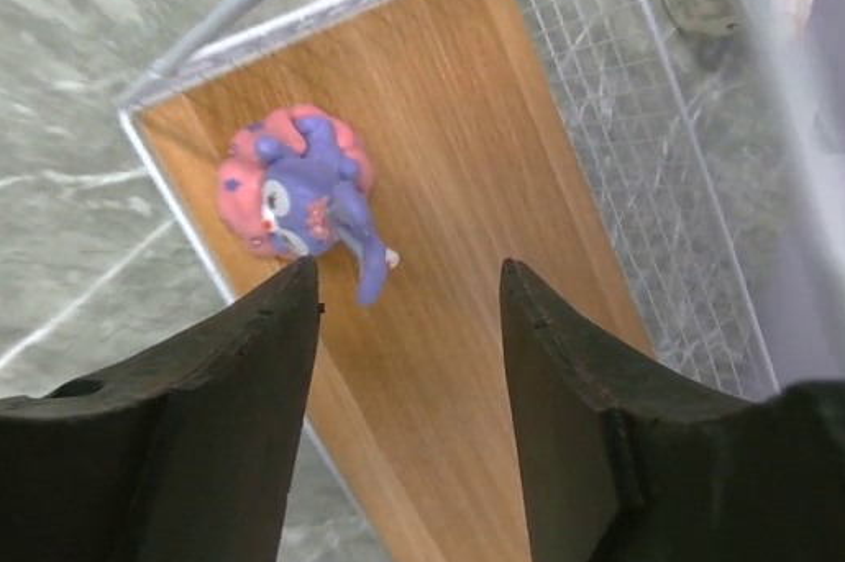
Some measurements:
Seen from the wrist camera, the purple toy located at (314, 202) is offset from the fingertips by 1.3 in to the left.
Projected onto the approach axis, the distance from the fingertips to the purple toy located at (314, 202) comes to 2.0 in.
